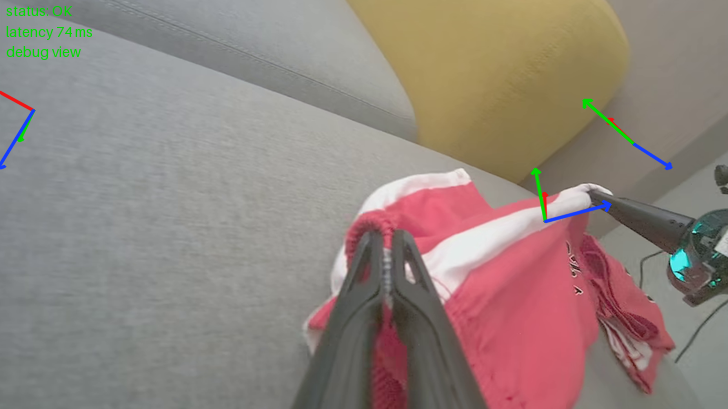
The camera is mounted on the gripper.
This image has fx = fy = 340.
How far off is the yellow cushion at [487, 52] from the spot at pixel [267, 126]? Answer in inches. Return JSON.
{"value_in": 19.6}
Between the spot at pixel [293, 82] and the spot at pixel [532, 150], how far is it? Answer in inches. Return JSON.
{"value_in": 20.6}
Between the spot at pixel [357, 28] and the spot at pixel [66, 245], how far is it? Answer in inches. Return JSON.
{"value_in": 28.4}
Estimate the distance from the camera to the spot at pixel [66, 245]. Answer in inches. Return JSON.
{"value_in": 4.9}
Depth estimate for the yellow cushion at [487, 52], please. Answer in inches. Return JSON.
{"value_in": 23.4}
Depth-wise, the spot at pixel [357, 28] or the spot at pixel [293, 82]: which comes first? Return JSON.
{"value": "spot at pixel [293, 82]"}
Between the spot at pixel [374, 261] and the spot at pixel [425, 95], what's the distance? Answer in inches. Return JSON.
{"value_in": 25.8}
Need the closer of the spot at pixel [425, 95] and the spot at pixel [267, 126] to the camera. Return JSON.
{"value": "spot at pixel [267, 126]"}
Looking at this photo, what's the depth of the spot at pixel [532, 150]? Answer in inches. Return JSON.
{"value_in": 27.9}
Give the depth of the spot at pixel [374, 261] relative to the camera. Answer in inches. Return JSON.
{"value_in": 3.5}
